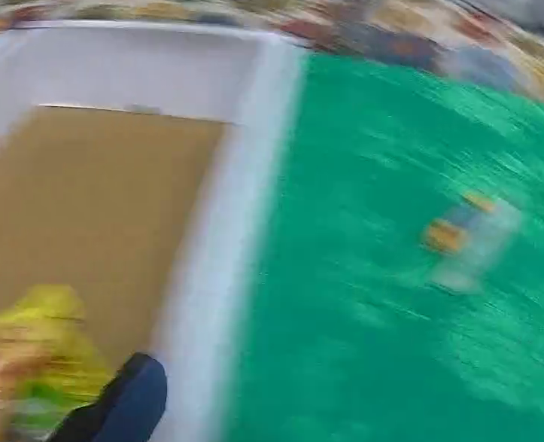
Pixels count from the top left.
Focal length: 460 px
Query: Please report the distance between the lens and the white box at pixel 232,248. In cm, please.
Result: Approx. 23.7cm
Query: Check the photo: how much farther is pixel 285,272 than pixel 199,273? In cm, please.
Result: Approx. 12.3cm
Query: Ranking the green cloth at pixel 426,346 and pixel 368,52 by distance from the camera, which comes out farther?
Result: Pixel 368,52
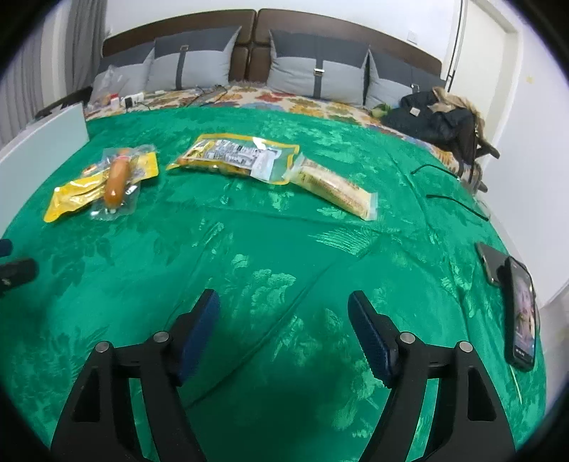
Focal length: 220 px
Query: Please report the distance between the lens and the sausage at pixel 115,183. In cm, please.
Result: Approx. 17.3cm
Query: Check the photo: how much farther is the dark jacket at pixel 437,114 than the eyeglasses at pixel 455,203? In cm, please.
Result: Approx. 50.1cm
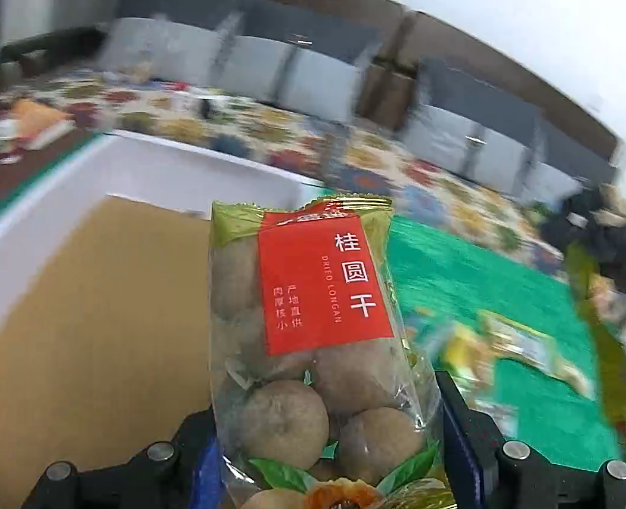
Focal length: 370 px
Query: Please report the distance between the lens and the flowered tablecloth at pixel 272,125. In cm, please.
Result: Approx. 113.9cm
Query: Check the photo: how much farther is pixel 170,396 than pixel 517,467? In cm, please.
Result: Approx. 24.7cm
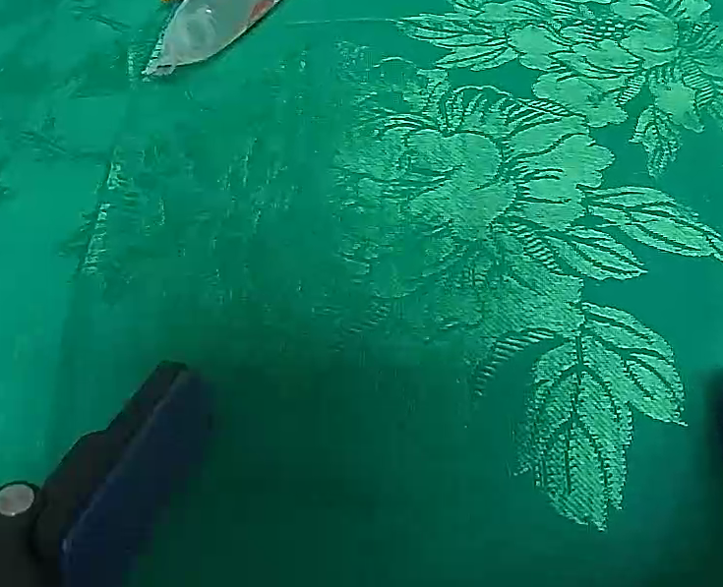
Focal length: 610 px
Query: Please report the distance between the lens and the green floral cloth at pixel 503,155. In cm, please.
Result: Approx. 14.0cm
